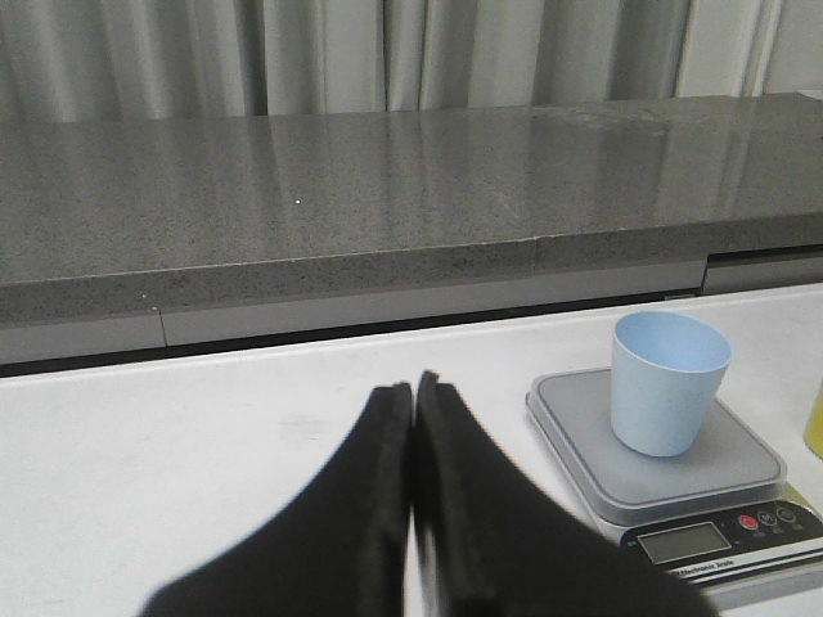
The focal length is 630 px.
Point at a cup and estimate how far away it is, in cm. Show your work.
Position in the image: (670, 356)
Endpoints: (637, 450), (682, 315)
Apparent size = sqrt((682 - 637)**2 + (450 - 315)**2) = 142 px
True size ~ 10.0 cm
Distance from the camera = focal length * true size / apparent size = 630 * 10.0 / 142 = 44.4 cm
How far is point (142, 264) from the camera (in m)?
0.588
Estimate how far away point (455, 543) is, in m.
0.072
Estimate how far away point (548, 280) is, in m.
0.686
